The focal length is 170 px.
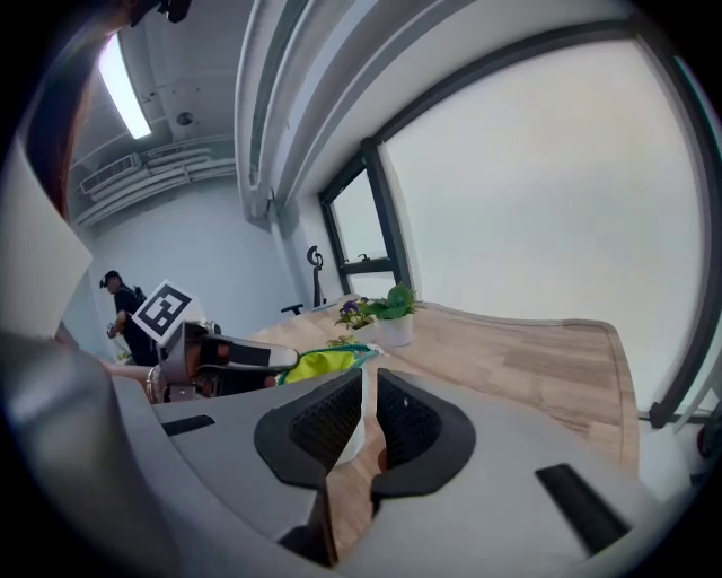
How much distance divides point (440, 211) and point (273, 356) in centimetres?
99.7

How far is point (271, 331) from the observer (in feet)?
2.938

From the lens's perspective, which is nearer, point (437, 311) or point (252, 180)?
point (437, 311)

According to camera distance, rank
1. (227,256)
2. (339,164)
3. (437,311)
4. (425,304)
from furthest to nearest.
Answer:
(227,256), (339,164), (425,304), (437,311)

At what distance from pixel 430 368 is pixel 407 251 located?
904 mm

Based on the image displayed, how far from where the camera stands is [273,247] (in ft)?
7.495

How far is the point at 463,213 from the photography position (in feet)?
2.538

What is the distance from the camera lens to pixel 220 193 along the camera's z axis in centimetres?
181.2

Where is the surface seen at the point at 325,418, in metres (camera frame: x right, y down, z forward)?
(-0.021, 0.063, 0.068)

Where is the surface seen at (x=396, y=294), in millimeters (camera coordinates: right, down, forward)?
(78, 23, 490)

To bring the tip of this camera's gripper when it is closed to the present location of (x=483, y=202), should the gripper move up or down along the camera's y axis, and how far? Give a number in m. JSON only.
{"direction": "up", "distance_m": 0.449}

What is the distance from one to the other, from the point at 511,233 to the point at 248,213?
285.0 cm

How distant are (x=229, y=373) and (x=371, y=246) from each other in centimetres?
138.3

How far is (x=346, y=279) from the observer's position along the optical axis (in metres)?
1.939

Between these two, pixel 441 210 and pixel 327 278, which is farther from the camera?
pixel 327 278

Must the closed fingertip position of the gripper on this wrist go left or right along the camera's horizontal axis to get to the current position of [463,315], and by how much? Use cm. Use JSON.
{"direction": "right", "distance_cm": 32.9}

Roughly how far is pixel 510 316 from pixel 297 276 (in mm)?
2336

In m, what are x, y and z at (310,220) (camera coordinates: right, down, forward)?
(-0.630, -0.703, 1.702)

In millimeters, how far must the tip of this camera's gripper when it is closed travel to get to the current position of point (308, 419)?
51

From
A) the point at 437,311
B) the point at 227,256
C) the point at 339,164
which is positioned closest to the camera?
the point at 437,311

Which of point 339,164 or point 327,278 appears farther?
point 327,278

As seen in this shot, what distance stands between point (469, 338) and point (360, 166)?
1.305 m

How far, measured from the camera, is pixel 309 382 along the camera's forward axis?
3.29 inches

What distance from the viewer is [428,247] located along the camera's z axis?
3.360 ft

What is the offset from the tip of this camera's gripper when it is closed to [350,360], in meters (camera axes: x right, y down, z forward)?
(-0.017, 0.040, 0.096)

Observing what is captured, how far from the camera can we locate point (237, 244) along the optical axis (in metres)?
2.006

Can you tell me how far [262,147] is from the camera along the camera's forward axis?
3.054 ft
